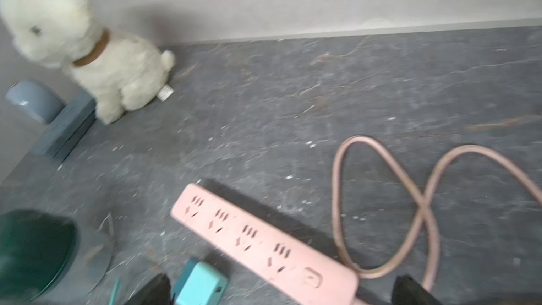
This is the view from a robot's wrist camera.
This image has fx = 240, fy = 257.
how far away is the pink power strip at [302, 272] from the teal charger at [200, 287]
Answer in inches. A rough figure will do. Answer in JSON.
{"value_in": 4}
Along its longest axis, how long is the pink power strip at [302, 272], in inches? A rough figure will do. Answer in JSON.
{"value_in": 9}
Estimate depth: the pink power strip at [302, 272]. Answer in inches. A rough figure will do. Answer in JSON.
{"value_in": 9}
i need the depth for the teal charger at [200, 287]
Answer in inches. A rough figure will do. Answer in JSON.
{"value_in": 10}
